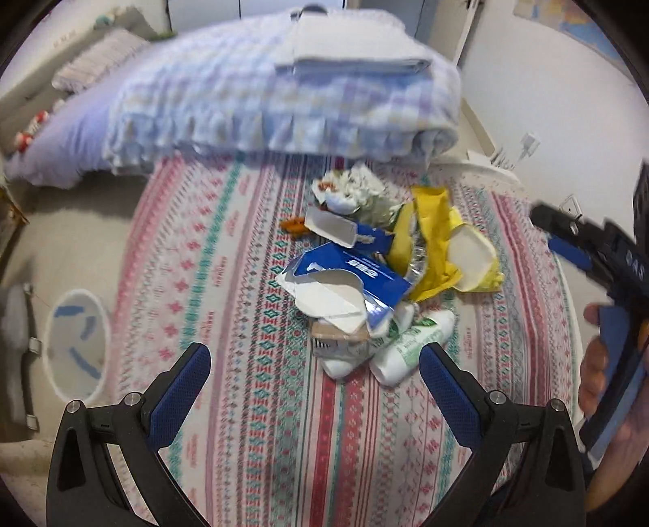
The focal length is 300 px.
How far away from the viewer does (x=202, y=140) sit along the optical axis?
320 millimetres

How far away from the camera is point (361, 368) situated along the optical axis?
0.828 feet

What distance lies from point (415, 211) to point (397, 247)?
0.044 m

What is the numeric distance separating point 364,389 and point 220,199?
307 mm

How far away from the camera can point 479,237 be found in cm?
25.5

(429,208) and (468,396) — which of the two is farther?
(429,208)

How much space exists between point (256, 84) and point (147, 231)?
0.263m

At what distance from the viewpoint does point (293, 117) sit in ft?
0.973

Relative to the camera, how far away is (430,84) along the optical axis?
0.792 ft

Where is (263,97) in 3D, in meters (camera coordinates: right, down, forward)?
(-0.074, -0.246, 0.284)

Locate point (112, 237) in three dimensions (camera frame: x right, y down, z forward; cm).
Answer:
(-70.3, -12.7, 65.6)

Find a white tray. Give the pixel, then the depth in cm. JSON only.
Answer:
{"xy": [472, 260], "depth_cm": 26.5}

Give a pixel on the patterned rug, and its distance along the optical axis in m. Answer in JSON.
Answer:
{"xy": [252, 446], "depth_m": 0.210}

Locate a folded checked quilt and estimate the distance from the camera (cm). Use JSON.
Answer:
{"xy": [284, 106], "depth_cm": 28.8}

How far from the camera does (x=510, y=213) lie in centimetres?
35.4

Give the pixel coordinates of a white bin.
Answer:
(77, 345)

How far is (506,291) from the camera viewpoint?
29.4 centimetres

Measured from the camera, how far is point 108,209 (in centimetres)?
70.6

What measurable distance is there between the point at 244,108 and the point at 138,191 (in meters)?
0.734

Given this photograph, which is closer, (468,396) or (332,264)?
(468,396)

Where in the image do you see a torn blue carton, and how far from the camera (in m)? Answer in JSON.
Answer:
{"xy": [348, 272], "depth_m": 0.216}

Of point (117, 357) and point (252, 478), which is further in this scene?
point (117, 357)
